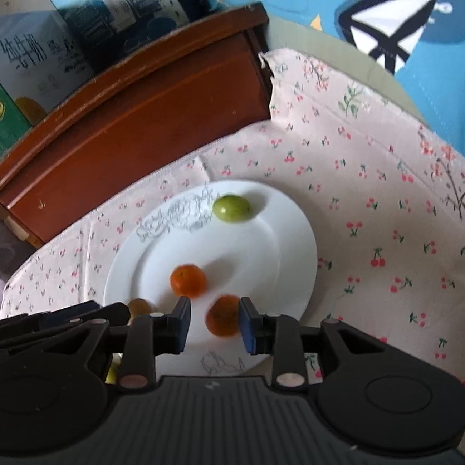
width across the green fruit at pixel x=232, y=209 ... 2.5 cm
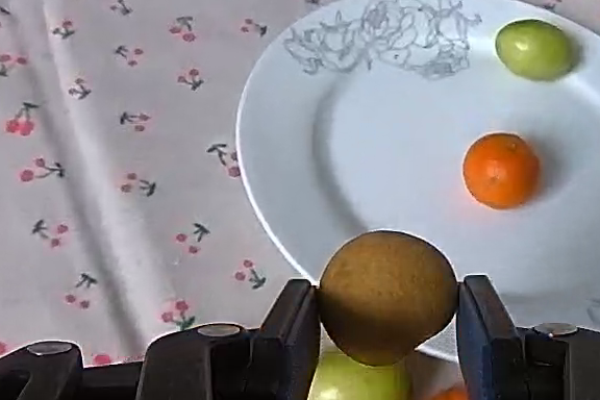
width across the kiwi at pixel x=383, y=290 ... 2.8 cm
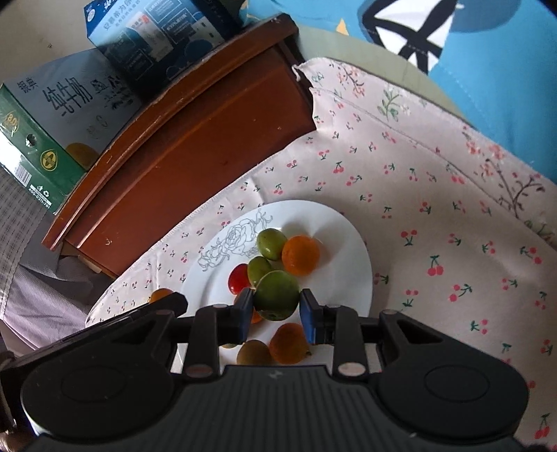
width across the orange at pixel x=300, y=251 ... 3.1 cm
